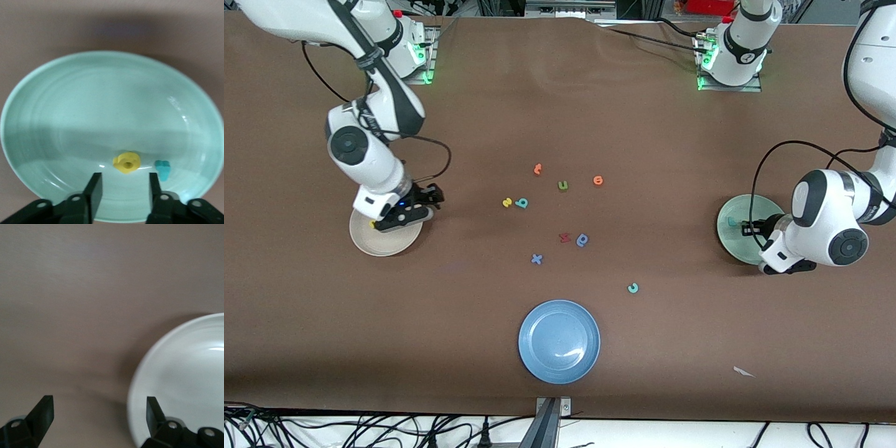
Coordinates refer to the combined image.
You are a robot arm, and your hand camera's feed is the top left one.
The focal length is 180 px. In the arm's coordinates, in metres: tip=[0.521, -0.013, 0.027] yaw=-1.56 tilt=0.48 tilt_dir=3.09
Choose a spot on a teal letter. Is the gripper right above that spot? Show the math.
Teal letter: at (162, 169)
Spot straight below the gripper: (126, 165)
Gap right in the picture ≈ 0.037 m
Gap up in the picture ≈ -0.010 m
Picture right, in the arm's axes = (cos(yaw), sin(yaw)) = (cos(-1.56), sin(-1.56)) = (0.011, -1.000)
Picture up, in the arm's axes = (-sin(yaw), cos(yaw)) = (1.000, 0.011)
Move = gap right × picture right + gap up × picture up = 0.037 × (0.011, -1.000) + (-0.010) × (1.000, 0.011) = (-0.010, -0.037) m
Target = tip + move = (0.521, -0.013) + (-0.010, -0.037) = (0.511, -0.050) m
Distance to move = √((-0.010)² + (-0.037)²) = 0.038 m
Lined up (within 0.02 m)? 0.038 ≥ 0.02, so no
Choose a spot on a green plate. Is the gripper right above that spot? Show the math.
Green plate: at (56, 106)
Spot straight below the gripper: (126, 165)
Gap right in the picture ≈ -0.059 m
Gap up in the picture ≈ 0.062 m
Picture right, in the arm's axes = (cos(yaw), sin(yaw)) = (cos(-1.56), sin(-1.56)) = (0.011, -1.000)
Picture up, in the arm's axes = (-sin(yaw), cos(yaw)) = (1.000, 0.011)
Move = gap right × picture right + gap up × picture up = -0.059 × (0.011, -1.000) + 0.062 × (1.000, 0.011) = (0.061, 0.060) m
Target = tip + move = (0.521, -0.013) + (0.061, 0.060) = (0.582, 0.047) m
Distance to move = √(0.061² + 0.060²) = 0.086 m
Lined up (within 0.02 m)? 0.086 ≥ 0.02, so no
